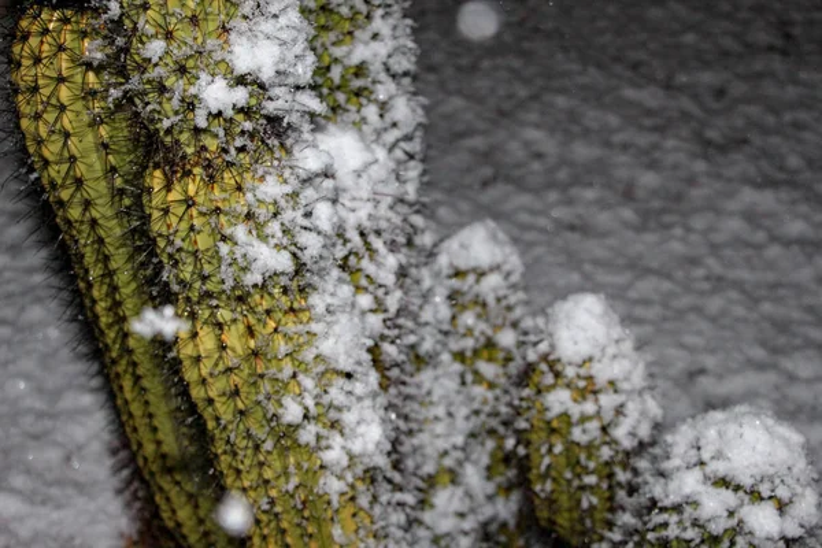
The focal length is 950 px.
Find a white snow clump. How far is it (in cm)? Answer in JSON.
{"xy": [158, 322], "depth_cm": 51.0}
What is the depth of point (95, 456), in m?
0.734
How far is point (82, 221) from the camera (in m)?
0.496
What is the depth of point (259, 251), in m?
0.481
